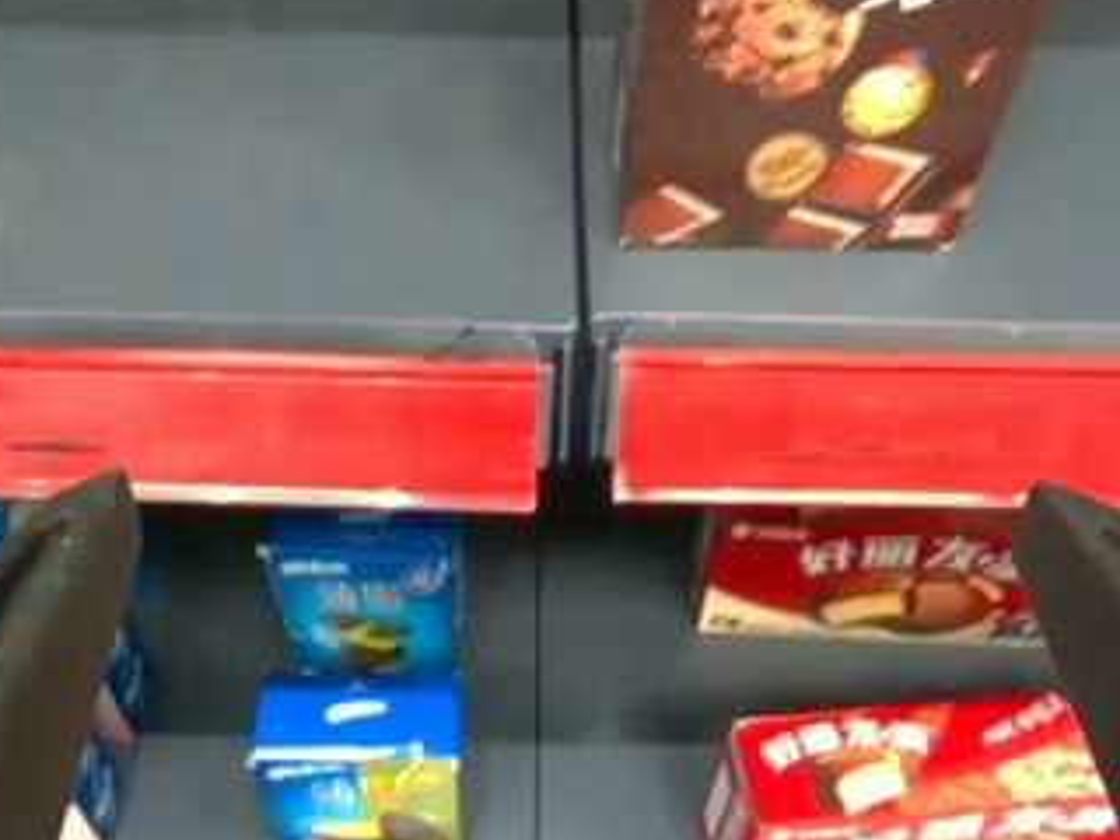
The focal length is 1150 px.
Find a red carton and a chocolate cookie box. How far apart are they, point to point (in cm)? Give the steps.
Red carton: at (876, 806), depth ≈ 52.5 cm
Chocolate cookie box: at (831, 36), depth ≈ 26.1 cm
Difference in the image plane ≈ 25.9 cm
Depth difference = 52.5 - 26.1 = 26.4 cm
Distance = sqrt(difference in the image plane^2 + depth difference^2) = sqrt(25.9^2 + 26.4^2) = 37.0 cm
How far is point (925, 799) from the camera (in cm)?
52.6
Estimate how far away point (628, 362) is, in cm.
28.7
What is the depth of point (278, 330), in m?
0.30
